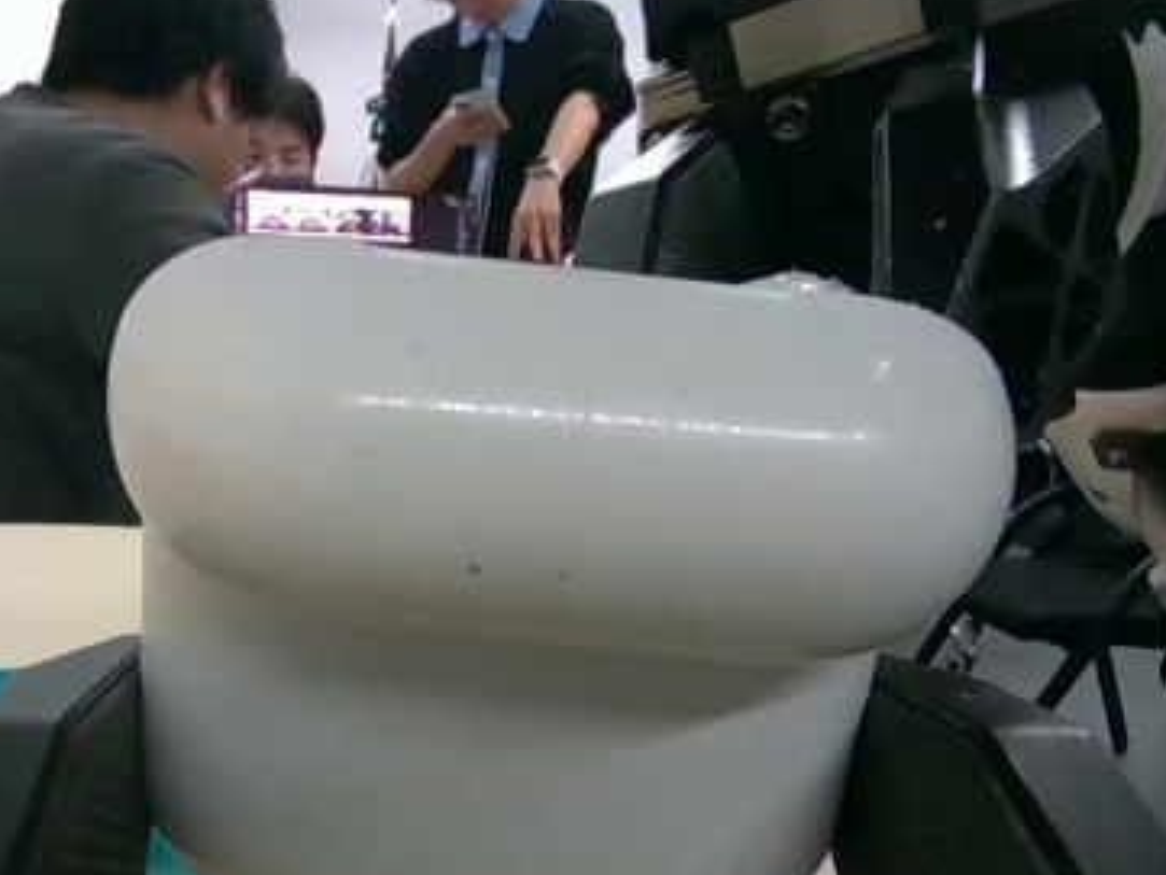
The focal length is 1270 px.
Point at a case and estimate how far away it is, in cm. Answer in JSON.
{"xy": [550, 598], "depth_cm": 7.5}
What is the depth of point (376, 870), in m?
0.088
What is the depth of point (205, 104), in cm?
100.5
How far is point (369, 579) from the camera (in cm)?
7.5
